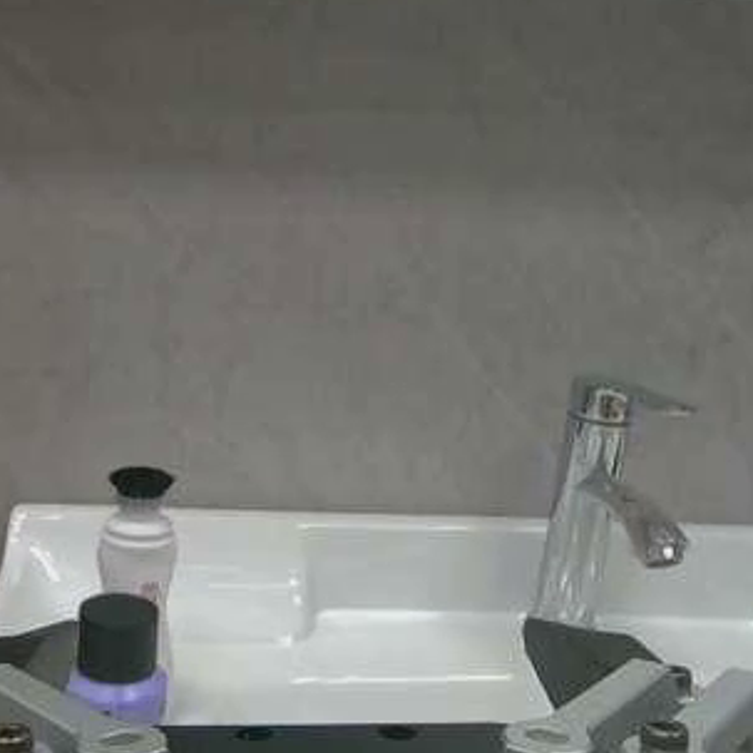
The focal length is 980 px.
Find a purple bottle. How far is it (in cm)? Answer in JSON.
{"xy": [118, 677], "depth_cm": 41.5}
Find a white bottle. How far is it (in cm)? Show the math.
Location: (140, 538)
Edge pixels: (100, 569), (172, 569)
Span in pixels = 172 - 100 = 72 px
Actual span ~ 3.8 cm
Distance = focal length * actual span / span in pixels = 980 * 3.8 / 72 = 51.7 cm
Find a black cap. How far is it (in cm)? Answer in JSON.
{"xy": [118, 625], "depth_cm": 40.8}
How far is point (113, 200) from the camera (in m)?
0.67
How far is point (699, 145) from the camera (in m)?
0.70
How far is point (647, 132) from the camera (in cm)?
69.2
